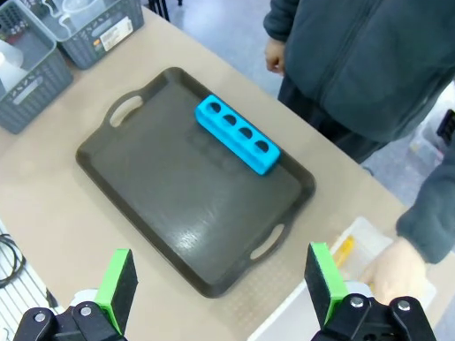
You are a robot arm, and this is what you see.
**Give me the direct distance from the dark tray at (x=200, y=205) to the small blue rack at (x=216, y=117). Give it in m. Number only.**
0.162

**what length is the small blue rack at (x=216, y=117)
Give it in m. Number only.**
0.174

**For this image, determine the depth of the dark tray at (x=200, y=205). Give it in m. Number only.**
0.578

